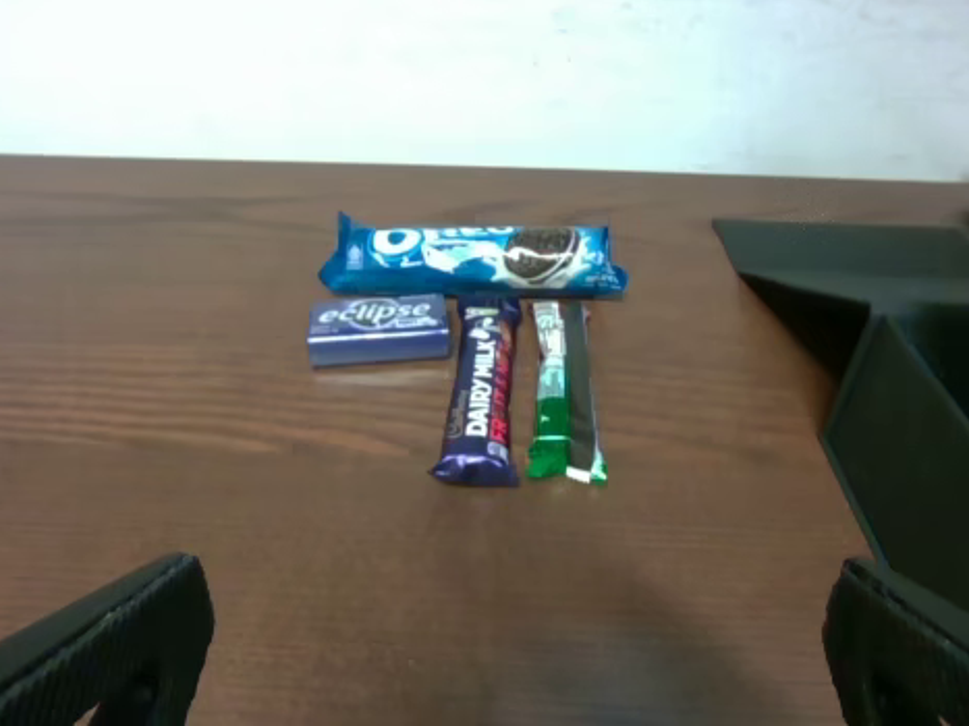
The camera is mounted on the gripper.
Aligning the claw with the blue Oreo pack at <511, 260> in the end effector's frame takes 0.2 centimetres left and 5.7 centimetres down.
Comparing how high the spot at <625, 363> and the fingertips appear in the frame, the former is higher.
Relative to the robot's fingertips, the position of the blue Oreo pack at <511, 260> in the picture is higher.
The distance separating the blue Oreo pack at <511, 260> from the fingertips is 32.7 centimetres.
